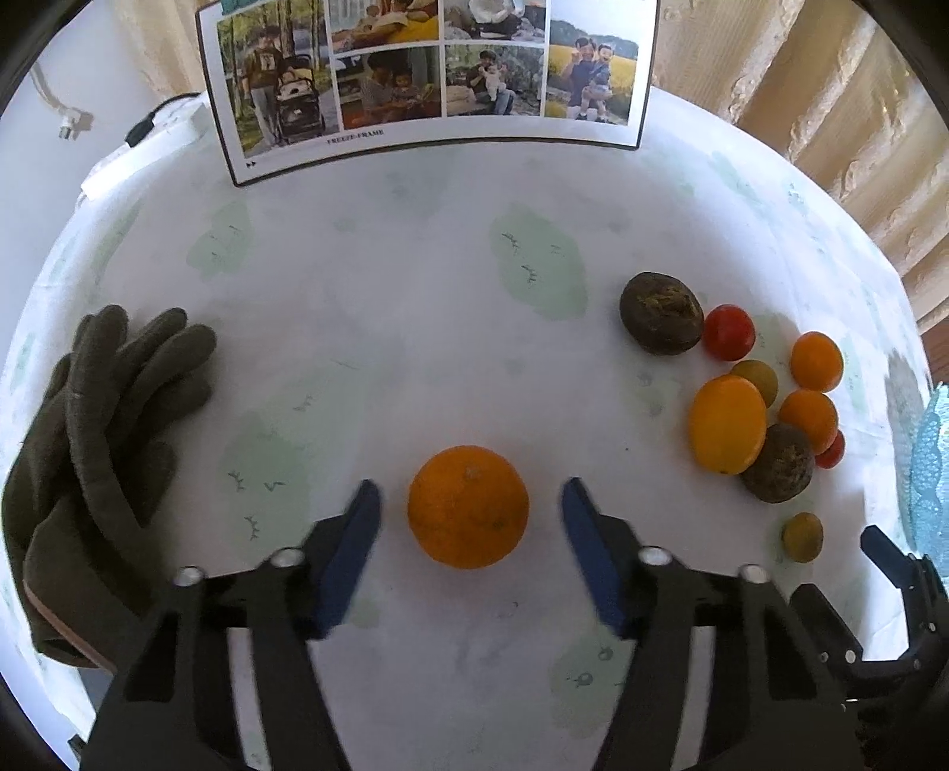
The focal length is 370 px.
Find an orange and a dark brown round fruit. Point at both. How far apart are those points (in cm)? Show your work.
Orange: at (469, 504), depth ≈ 10.0 cm
Dark brown round fruit: at (660, 311), depth ≈ 14.1 cm
Gap across the image ≈ 10.6 cm
Depth gap = 14.1 − 10.0 = 4.1 cm
Straight-line distance = √(gap across the image² + depth gap²) = √(10.6² + 4.1²) = 11.4 cm
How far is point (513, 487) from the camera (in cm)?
10.8
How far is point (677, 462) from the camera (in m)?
0.140
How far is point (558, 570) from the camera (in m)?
0.124
